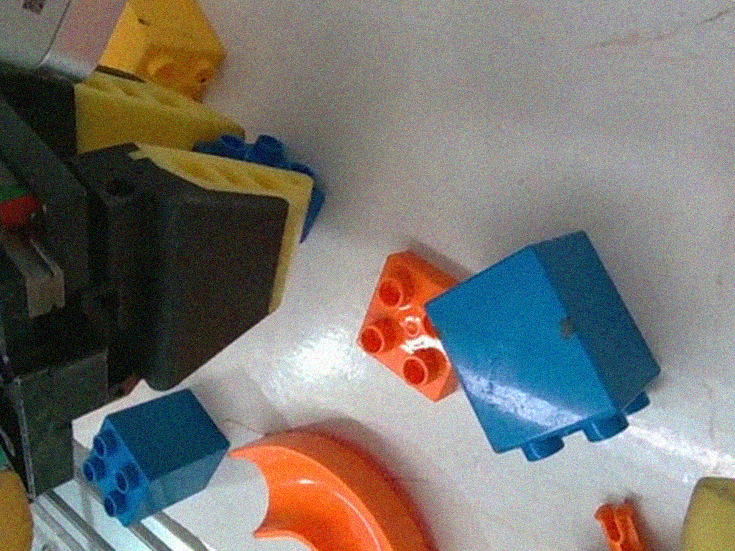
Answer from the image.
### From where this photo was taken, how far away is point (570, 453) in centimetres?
17.5

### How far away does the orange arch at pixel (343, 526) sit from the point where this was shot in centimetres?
21.4

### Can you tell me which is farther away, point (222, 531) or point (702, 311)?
point (222, 531)

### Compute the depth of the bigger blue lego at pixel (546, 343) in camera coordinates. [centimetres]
14.0

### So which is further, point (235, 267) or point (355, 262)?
point (355, 262)

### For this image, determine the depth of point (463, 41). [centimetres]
17.5

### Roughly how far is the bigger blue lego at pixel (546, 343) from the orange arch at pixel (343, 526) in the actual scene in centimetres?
10.9

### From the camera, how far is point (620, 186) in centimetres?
15.7

